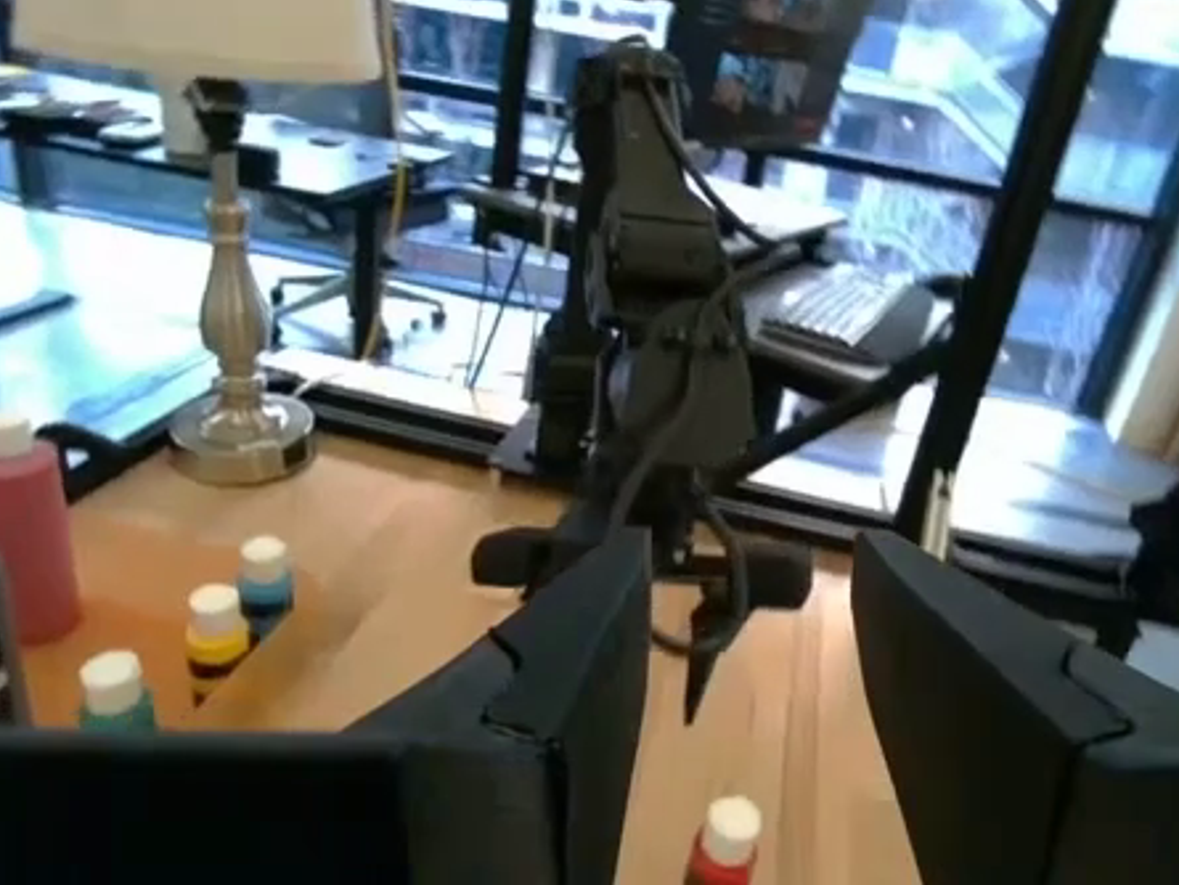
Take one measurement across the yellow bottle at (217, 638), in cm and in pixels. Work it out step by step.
Actual size ≈ 6.2 cm
Endpoints: (217, 586), (217, 684)
Size in pixels = 684 − 586 = 98 px
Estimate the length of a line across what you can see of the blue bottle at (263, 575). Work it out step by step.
Actual size ≈ 6.2 cm
Endpoints: (259, 536), (270, 631)
Size in pixels = √((270 − 259)² + (631 − 536)²) = 96 px
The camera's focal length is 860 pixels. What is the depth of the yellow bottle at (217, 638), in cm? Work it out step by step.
Distance from the camera = focal length × actual size / size in pixels = 860 × 6.2 / 98 = 54.4 cm
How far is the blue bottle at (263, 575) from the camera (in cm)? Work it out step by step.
Distance from the camera = focal length × actual size / size in pixels = 860 × 6.2 / 96 = 55.5 cm
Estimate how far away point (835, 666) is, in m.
0.70
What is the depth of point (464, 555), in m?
0.76
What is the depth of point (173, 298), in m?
3.30
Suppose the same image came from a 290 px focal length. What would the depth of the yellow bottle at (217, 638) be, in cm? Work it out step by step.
Distance from the camera = focal length × actual size / size in pixels = 290 × 6.2 / 98 = 18.3 cm
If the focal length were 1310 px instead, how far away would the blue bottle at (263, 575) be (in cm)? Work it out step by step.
Distance from the camera = focal length × actual size / size in pixels = 1310 × 6.2 / 96 = 84.6 cm
